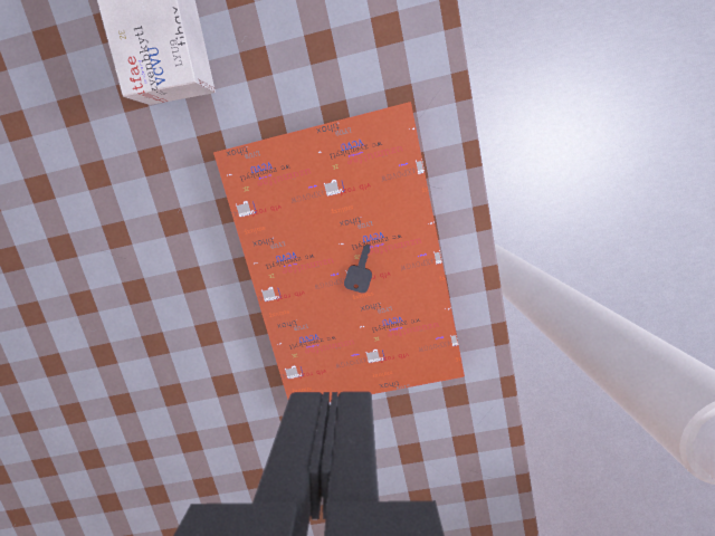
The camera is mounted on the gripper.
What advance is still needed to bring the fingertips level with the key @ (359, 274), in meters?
0.204
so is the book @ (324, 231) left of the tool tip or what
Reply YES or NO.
YES
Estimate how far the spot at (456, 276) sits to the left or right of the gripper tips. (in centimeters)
right 9.3
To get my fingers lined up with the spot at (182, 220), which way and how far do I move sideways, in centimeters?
left 14.2
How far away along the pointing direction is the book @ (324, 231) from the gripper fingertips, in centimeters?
20.7
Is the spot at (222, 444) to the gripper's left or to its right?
left
